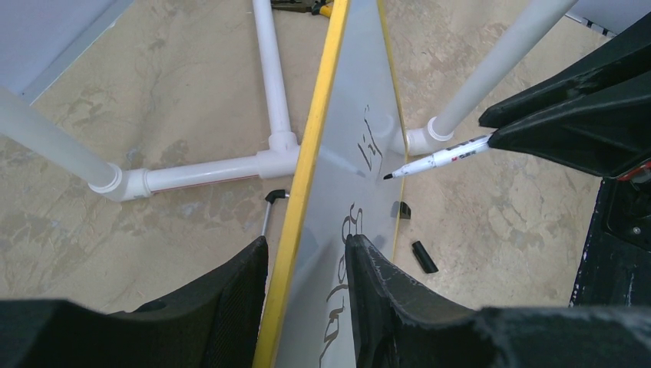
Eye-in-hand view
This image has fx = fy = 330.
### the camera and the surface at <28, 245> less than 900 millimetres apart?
yes

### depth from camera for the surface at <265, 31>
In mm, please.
Looks like 440 millimetres.

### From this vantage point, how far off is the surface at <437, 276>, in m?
Around 0.395 metres.

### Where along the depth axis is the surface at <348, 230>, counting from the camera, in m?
Depth: 0.178 metres.

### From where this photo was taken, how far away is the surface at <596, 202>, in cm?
Approximately 44.9 centimetres.

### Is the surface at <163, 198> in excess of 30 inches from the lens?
no

